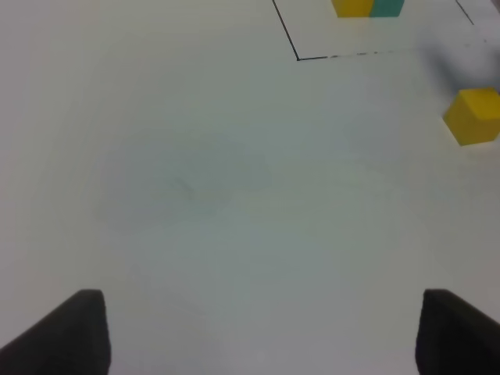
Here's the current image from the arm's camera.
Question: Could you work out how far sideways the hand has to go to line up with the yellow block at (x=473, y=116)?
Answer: Right: 20.0 centimeters

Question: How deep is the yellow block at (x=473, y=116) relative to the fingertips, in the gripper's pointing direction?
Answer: 32.8 centimeters

